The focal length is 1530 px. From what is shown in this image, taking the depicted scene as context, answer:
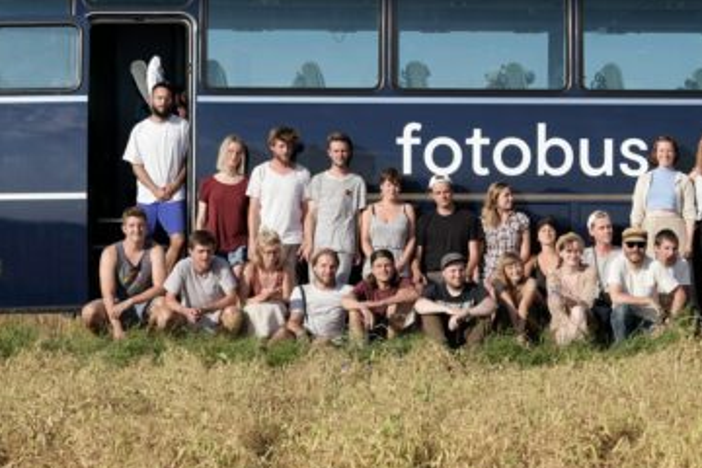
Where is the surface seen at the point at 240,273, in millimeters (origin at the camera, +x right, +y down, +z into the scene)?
(-966, 352, 13815)

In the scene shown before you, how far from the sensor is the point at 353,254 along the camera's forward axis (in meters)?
13.9

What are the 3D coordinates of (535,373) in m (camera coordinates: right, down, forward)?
(1.16, 0.88, 9.63)

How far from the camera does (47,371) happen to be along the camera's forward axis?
1017 centimetres

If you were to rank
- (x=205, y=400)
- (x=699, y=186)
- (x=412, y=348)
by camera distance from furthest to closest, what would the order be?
(x=699, y=186)
(x=412, y=348)
(x=205, y=400)

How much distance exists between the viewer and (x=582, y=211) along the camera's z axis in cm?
1421

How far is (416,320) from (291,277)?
129 centimetres

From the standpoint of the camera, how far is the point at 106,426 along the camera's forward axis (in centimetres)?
755

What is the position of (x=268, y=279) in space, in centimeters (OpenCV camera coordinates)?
(-72, 40, 1361)

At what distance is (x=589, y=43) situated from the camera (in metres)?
14.3

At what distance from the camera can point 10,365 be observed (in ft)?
34.8

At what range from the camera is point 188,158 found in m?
14.3

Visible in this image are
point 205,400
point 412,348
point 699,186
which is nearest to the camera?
point 205,400

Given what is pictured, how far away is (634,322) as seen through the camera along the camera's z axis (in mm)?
12892

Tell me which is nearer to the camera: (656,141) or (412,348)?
(412,348)

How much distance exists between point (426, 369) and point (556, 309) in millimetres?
3851

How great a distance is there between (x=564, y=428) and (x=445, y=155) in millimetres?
7206

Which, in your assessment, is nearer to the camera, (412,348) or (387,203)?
(412,348)

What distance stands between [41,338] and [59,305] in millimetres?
1760

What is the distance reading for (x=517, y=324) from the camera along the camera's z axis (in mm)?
13344

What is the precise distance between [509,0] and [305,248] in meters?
3.10

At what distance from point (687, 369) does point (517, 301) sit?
13.5ft

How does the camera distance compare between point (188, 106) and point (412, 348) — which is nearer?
point (412, 348)
